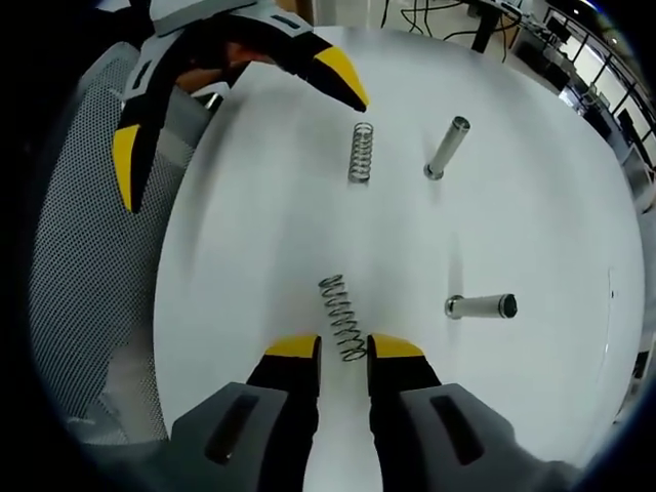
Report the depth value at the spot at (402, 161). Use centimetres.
15.9 centimetres

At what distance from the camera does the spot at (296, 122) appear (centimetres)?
17.5 centimetres

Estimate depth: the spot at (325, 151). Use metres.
0.164 metres

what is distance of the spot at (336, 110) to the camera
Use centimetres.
17.9 centimetres

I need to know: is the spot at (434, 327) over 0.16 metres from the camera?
nope

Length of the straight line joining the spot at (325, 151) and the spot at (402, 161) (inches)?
2.4 inches

